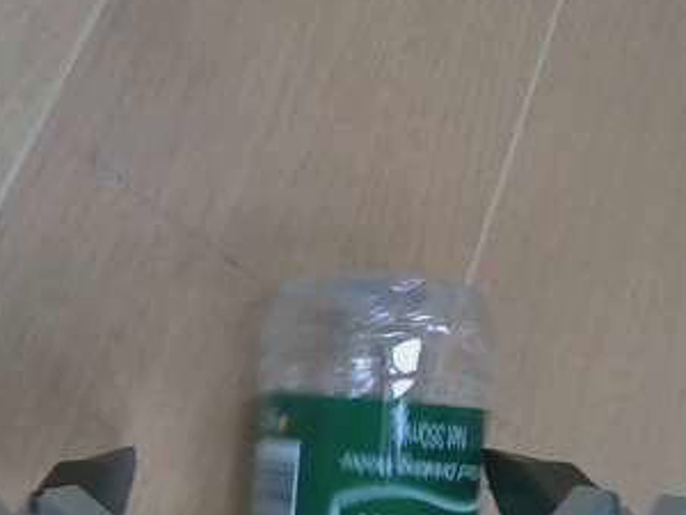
[request] Distance between pixel (172,431) and the bottle at pixel (371,376) please
Reply in plain English.
[reply] Looks like 0.058 m.
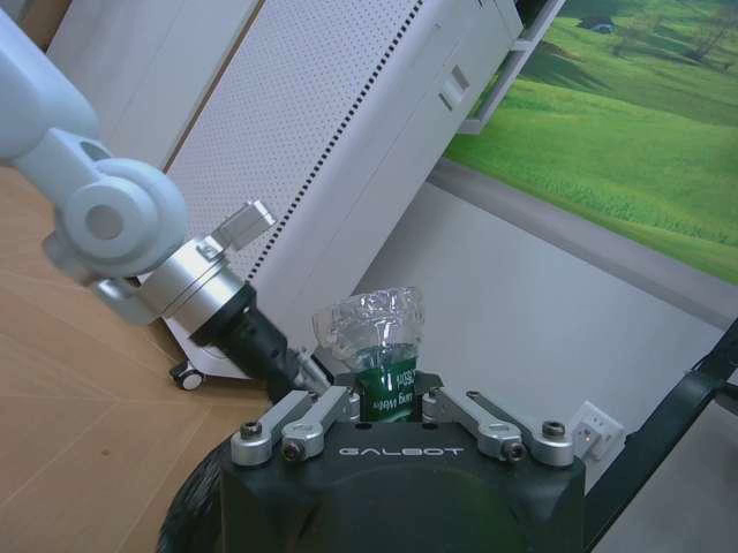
[request] Distance between pixel (338,236) and pixel (495,303) please
Reply in plain English.
[reply] Looks like 0.428 m.
